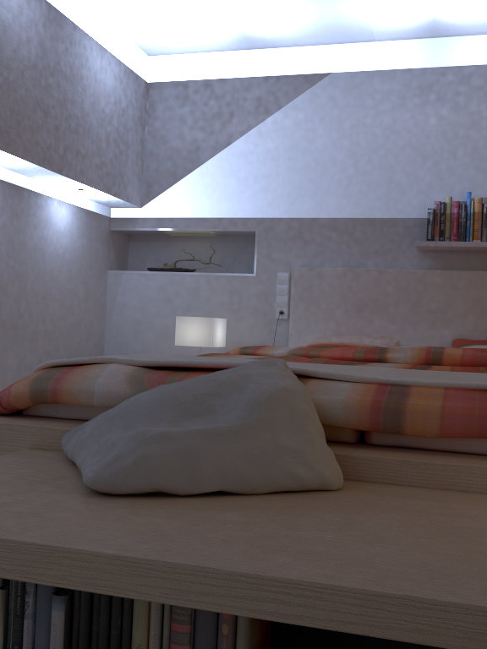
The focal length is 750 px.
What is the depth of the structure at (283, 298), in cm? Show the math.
Edges: (283, 272), (282, 319)
Actual size ≈ 29.2 cm
Apparent size = √((283 - 282)² + (319 - 272)²) = 47 px
Distance = focal length · actual size / apparent size = 750 · 29.2 / 47 = 466.0 cm
